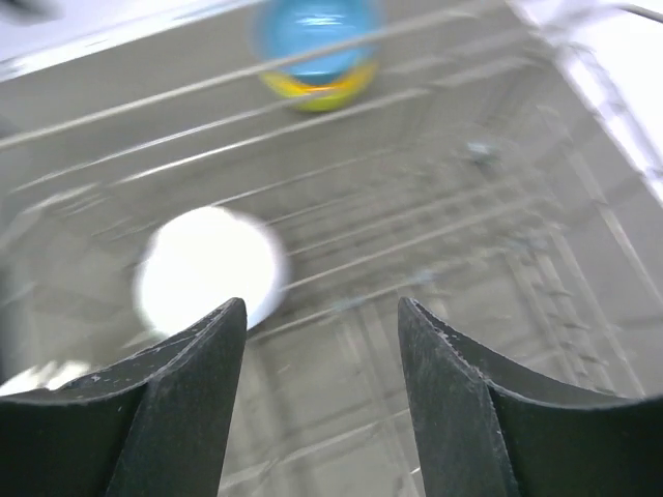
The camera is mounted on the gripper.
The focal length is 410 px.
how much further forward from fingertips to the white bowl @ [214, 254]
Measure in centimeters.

12.8 centimeters.

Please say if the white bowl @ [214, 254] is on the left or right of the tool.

Left.

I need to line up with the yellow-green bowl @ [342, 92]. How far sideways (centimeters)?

1.6 centimeters to the right.

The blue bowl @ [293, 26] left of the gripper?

Yep.

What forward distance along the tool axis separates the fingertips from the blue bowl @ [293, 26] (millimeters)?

377 millimeters.

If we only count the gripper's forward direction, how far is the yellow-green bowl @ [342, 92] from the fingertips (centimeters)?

31.7 centimeters.

